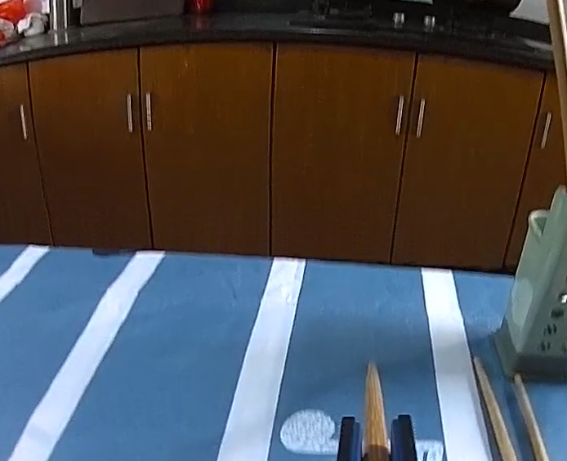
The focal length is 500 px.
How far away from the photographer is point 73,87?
54.64 inches

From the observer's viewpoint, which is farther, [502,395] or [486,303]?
[486,303]

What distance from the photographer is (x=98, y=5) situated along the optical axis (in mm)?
1730

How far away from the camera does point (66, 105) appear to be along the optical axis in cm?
141.5

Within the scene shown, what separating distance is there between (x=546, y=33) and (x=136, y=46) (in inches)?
59.35

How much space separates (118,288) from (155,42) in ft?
3.61

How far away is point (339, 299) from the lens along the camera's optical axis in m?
0.41

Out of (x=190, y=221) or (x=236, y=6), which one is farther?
(x=236, y=6)

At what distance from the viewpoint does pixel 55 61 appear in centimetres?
135.4

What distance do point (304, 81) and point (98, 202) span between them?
0.75m

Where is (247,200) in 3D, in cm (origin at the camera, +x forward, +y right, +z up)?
(152.7, -10.9, 9.2)

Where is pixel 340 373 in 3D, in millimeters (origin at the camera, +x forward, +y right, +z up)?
(329, 38, -97)

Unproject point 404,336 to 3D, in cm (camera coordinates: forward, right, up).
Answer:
(36.5, 9.1, -7.9)

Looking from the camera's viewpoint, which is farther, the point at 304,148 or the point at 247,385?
the point at 304,148

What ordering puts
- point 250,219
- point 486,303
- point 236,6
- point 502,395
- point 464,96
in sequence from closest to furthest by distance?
1. point 502,395
2. point 486,303
3. point 464,96
4. point 250,219
5. point 236,6

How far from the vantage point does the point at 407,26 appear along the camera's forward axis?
1387mm

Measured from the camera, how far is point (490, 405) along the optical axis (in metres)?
0.29

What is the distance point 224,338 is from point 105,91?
124.2 centimetres

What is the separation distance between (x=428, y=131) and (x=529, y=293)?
1159 millimetres

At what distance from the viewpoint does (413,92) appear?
1340 mm

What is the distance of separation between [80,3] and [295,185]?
47.68 inches

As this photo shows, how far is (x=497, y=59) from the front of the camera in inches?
50.09

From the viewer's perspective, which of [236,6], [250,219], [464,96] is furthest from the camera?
[236,6]
